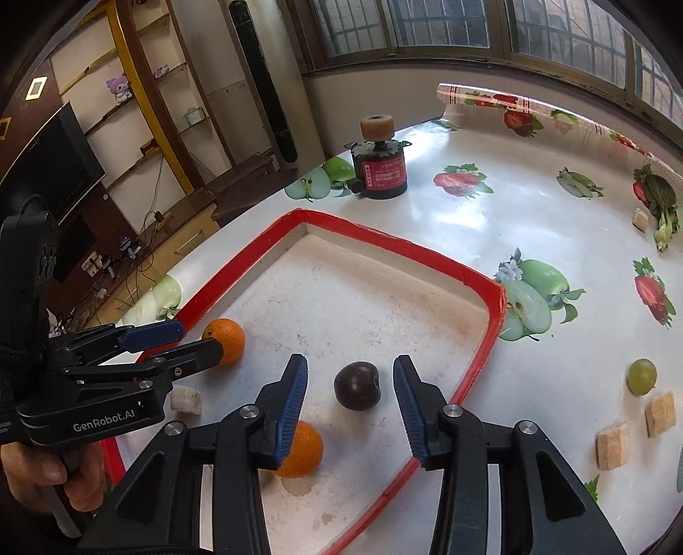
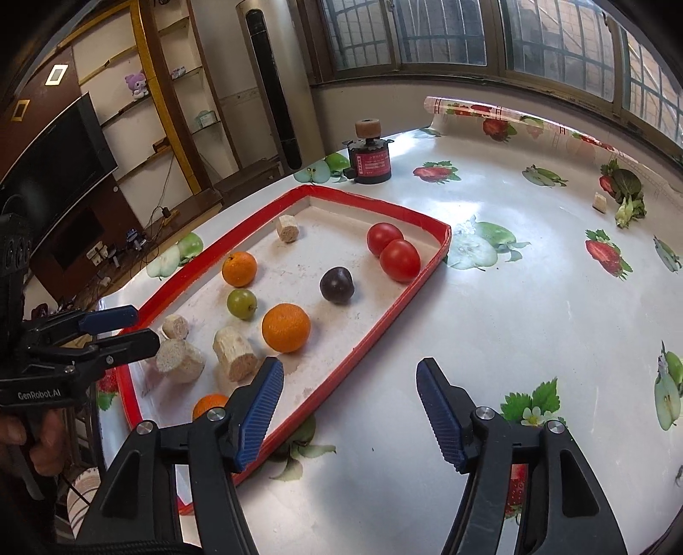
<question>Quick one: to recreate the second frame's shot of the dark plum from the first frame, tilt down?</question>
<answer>yes</answer>
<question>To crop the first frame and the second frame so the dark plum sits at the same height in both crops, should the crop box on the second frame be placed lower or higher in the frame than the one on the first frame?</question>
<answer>higher</answer>
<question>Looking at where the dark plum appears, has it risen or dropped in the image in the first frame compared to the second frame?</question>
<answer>dropped</answer>
